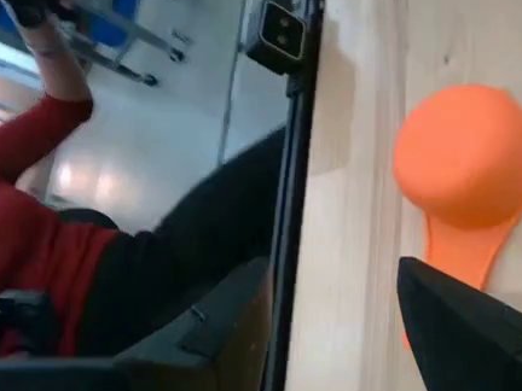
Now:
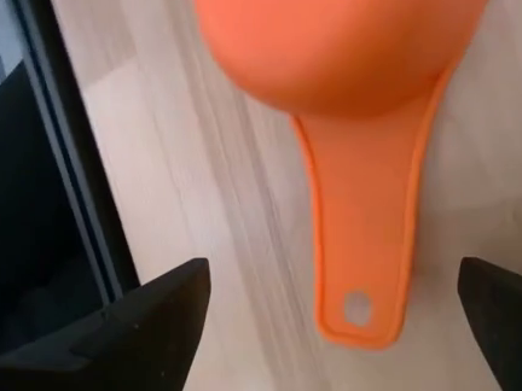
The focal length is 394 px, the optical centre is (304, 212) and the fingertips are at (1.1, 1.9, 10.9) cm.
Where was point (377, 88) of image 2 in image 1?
[471, 212]
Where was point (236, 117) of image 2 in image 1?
[393, 216]
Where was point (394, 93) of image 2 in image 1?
[482, 219]
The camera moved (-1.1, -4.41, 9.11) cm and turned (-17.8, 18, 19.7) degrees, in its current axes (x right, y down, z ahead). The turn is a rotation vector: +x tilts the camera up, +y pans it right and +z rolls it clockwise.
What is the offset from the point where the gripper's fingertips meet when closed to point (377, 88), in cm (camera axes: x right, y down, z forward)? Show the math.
Match in image 1: (471, 212)
Lens distortion: small
Without the rotation = (471, 212) rotated by (17.8, -18, -19.7) degrees = (315, 56)
Shift in x = 315 − 377 = -62 px
Pixels from centre = 315 − 304 = 11 px
Depth = (focal length × move right − pixels from centre × move ahead) ÷ shift = (394 × (-1.1) − 11 × 9.11) ÷ (-62) = (-433.4 − 100.21) ÷ (-62) = -533.61 ÷ (-62) = 8.6 cm
Right of the camera = (x − centre x) × depth ÷ focal length = (377 − 304) × 8.6 ÷ 394 = 1.6 cm
Down from the camera = (y − centre y) × depth ÷ focal length = (88 − 212) × 8.6 ÷ 394 = -2.7 cm
Offset = (right, down, depth) − fingertips = (1.6, -2.7, 8.6) − (1.1, 1.9, 10.9) = (0.5, -4.6, -2.3) cm
Would the fingertips close on that exact spot? no
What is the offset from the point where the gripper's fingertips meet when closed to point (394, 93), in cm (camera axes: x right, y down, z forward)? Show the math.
Match in image 1: (482, 219)
Lens distortion: small
Without the rotation = (482, 219) rotated by (17.8, -18, -19.7) degrees = (327, 60)
Shift in x = 327 − 394 = -67 px
Pixels from centre = 327 − 304 = 23 px
Depth = (focal length × move right − pixels from centre × move ahead) ÷ shift = (394 × (-1.1) − 23 × 9.11) ÷ (-67) = (-433.4 − 209.53) ÷ (-67) = -642.93 ÷ (-67) = 9.6 cm
Right of the camera = (x − centre x) × depth ÷ focal length = (394 − 304) × 9.6 ÷ 394 = 2.2 cm
Down from the camera = (y − centre y) × depth ÷ focal length = (93 − 212) × 9.6 ÷ 394 = -2.9 cm
Offset = (right, down, depth) − fingertips = (2.2, -2.9, 9.6) − (1.1, 1.9, 10.9) = (1.1, -4.8, -1.3) cm
Would the fingertips close on that exact spot? no
